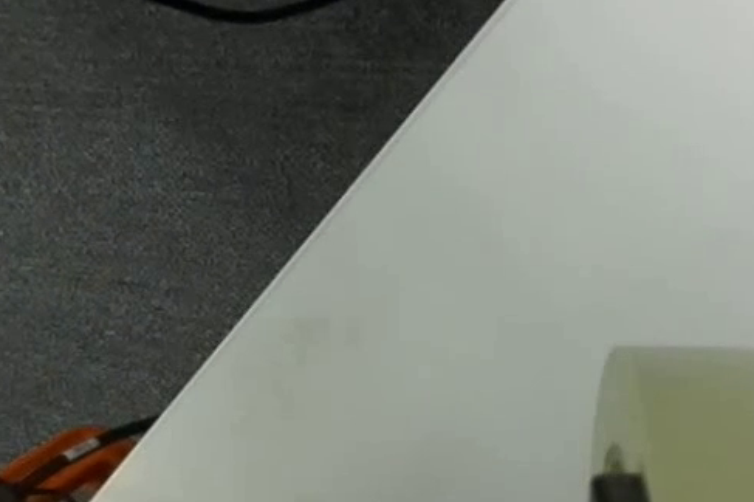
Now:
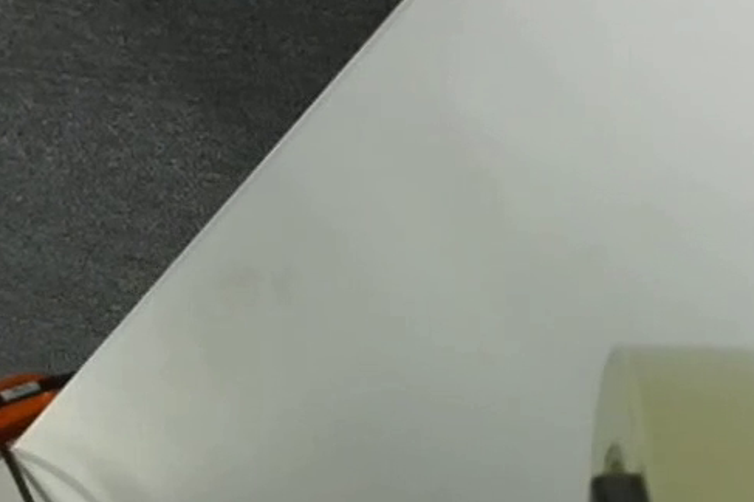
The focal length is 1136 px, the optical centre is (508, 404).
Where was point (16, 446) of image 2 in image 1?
out of view
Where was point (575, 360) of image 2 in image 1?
hidden
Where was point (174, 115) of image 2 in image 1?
[151, 137]
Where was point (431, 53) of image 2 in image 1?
[490, 107]
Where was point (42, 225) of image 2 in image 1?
[26, 258]
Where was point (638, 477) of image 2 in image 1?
on the gripper
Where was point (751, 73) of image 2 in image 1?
out of view
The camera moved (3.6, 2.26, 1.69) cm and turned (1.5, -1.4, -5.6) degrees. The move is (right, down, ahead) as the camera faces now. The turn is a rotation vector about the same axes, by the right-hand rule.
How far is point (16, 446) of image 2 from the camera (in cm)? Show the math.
Same point in image 1: out of view, so can't triangulate
Estimated depth ~ 49.6 cm
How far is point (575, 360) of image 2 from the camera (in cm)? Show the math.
Same point in image 1: hidden, so can't triangulate
Estimated depth ~ 36.9 cm
